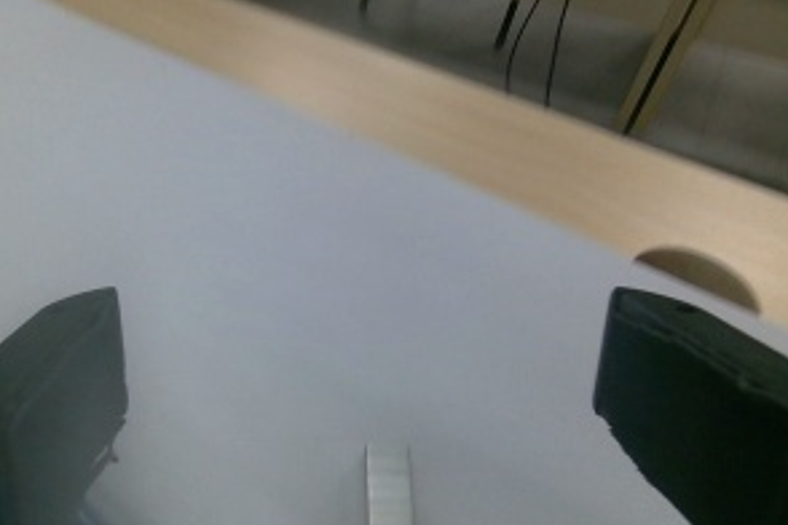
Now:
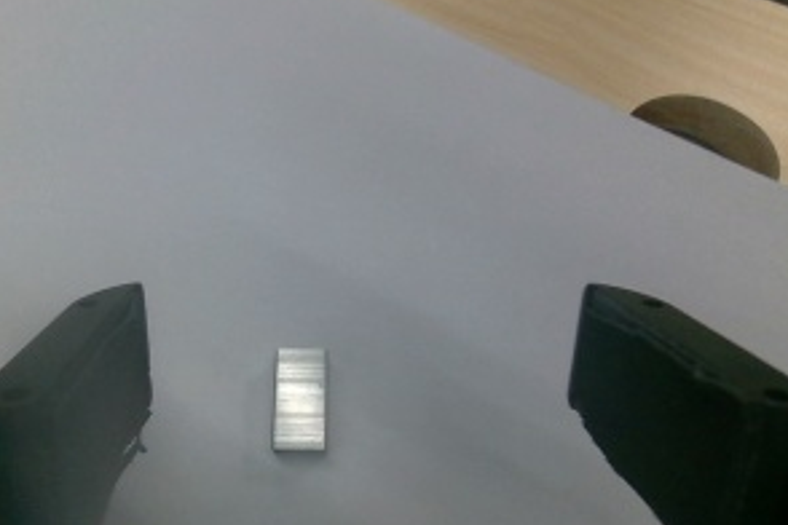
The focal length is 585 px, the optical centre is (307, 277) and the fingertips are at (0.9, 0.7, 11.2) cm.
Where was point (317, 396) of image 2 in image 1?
[403, 486]
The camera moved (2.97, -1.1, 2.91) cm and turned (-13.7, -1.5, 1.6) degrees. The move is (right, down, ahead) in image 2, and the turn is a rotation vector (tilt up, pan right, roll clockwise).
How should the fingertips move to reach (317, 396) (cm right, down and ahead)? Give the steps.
Match in image 1: (403, 486)
Lens distortion: small
With the camera's turn undone = (403, 486) rotated by (13.7, 1.5, -1.6) degrees = (417, 336)
Parallax in x = 417 - 317 = 100 px
Pixels from centre = 417 - 307 = 110 px
Depth = (focal length × move right - pixels from centre × move ahead) / parallax = (585 × 2.97 - 110 × 2.91) / 100 = (1737.45 - 320.1) / 100 = 1417.35 / 100 = 14.2 cm
Right of the camera = (x - centre x) × depth / focal length = (317 - 307) × 14.2 / 585 = 0.2 cm
Down from the camera = (y - centre y) × depth / focal length = (396 - 277) × 14.2 / 585 = 2.9 cm
From the fingertips = (right, down, depth) - fingertips = (0.2, 2.9, 14.2) - (0.9, 0.7, 11.2) = (-0.7, 2.2, 3.0) cm
Between the fingers? no
